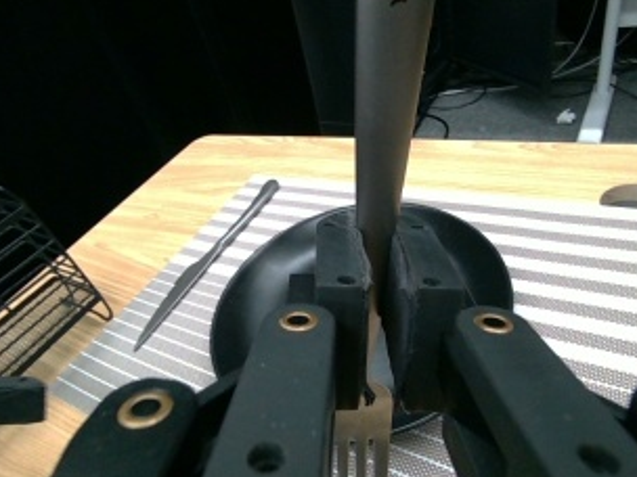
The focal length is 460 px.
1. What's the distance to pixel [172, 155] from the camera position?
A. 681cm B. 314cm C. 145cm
C
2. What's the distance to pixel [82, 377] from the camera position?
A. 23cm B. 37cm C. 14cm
B
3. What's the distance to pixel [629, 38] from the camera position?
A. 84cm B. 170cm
B
